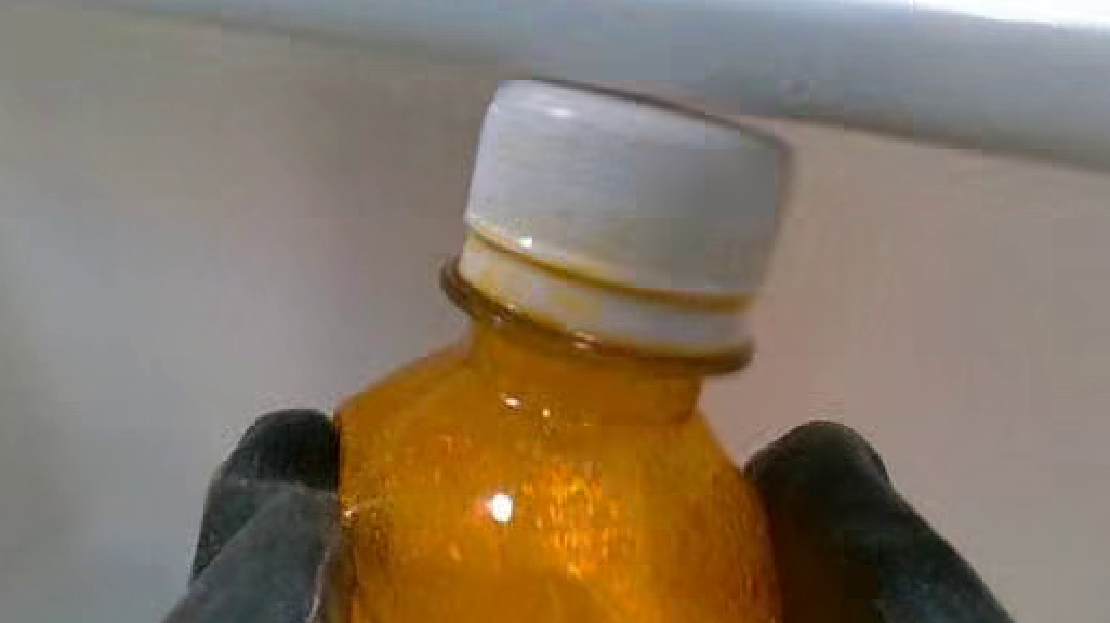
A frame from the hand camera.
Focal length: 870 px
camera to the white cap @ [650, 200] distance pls About 65mm from the camera.
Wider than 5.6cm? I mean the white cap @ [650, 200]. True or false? false
